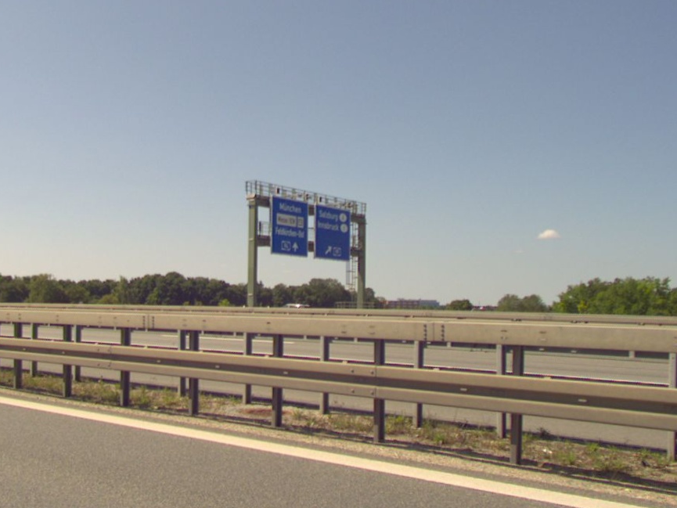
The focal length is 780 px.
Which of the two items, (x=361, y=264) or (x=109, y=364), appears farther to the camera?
(x=361, y=264)

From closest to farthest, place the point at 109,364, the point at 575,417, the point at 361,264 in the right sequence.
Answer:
the point at 575,417 < the point at 109,364 < the point at 361,264

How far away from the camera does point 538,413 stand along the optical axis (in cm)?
669

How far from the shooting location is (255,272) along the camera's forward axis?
56.9m

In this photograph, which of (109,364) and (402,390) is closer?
(402,390)

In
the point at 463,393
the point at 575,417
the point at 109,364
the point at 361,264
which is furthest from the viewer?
the point at 361,264

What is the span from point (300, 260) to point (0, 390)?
49067 mm

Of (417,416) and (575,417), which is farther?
(417,416)

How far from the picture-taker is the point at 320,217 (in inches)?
2494

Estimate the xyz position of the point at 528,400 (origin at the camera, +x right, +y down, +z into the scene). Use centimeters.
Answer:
(153, 118, 677)

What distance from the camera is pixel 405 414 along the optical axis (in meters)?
11.2

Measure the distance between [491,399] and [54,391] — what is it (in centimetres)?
778

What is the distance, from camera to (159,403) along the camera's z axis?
439 inches

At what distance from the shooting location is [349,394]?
7723 mm

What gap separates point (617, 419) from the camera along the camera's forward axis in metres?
6.36

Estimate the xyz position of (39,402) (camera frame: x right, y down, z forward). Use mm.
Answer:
(-3959, 1915, 9856)

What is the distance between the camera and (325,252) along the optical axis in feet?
209

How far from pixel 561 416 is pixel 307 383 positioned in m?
2.49

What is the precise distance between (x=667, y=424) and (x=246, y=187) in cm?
5245

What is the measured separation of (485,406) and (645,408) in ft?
3.96

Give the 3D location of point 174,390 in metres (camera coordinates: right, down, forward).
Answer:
(-2.53, 2.05, 11.83)

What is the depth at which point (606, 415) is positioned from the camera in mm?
6434

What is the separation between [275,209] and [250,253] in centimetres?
385
